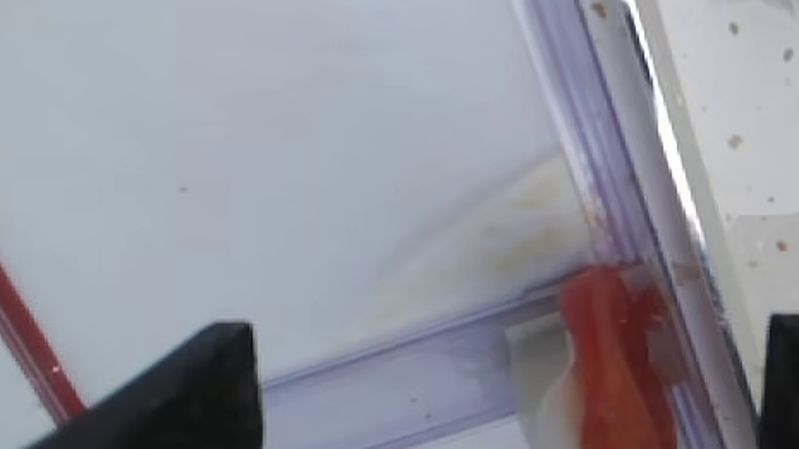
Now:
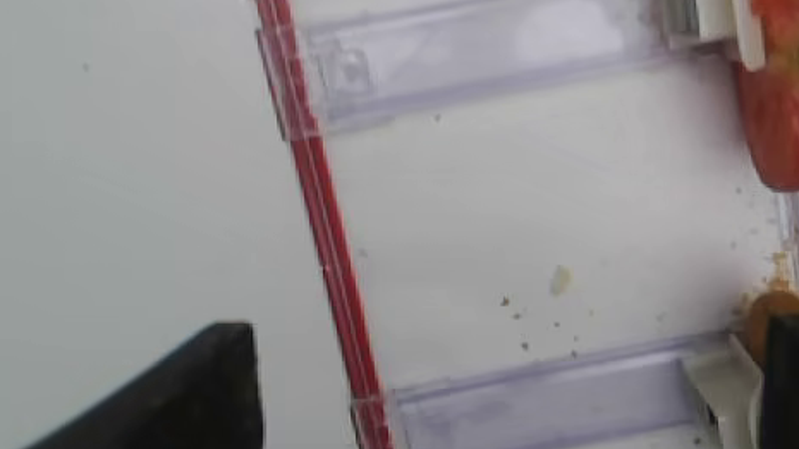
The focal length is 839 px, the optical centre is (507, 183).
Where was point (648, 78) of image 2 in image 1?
[519, 420]
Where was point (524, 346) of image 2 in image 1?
out of view
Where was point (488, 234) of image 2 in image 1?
out of view
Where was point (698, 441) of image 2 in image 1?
out of view
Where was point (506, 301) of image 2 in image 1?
out of view
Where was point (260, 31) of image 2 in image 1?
hidden
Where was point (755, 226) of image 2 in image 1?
out of view
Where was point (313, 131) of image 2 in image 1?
out of view
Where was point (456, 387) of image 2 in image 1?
out of view
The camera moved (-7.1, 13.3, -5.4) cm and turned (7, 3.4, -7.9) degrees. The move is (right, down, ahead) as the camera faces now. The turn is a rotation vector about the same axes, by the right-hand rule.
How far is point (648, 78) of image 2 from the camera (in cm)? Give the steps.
In image 1: (519, 420)
Lens distortion: small
Corrected for the turn = (519, 420) rotated by (-7, -3.4, 7.9) degrees = (427, 531)
Shift in y = 531 - 78 = 453 px
Pixels from centre = 531 - 183 = 348 px
Depth = (focal length × move down - pixels from centre × move ahead) / shift = (839 × 13.3 - 348 × (-5.4)) / 453 = (11158.7 - (-1879.2)) / 453 = 13037.9 / 453 = 28.8 cm
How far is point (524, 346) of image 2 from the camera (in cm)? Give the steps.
In image 1: out of view, so can't triangulate
Depth ≈ 30.9 cm
